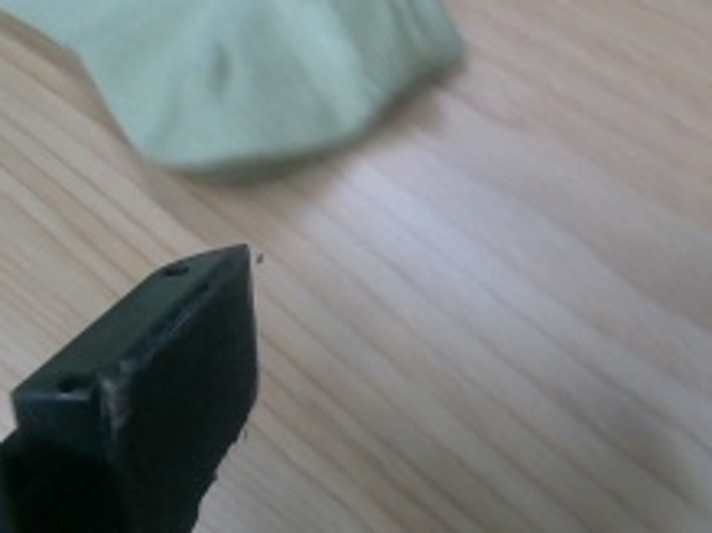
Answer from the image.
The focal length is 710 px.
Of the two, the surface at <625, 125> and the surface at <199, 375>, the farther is the surface at <625, 125>.
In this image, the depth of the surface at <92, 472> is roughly 6.8cm.
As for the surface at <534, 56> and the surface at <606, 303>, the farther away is the surface at <534, 56>.
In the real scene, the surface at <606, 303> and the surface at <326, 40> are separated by 8.8cm, point to point.
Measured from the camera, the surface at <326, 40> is 16.6cm away.
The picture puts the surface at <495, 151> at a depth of 15.0cm.
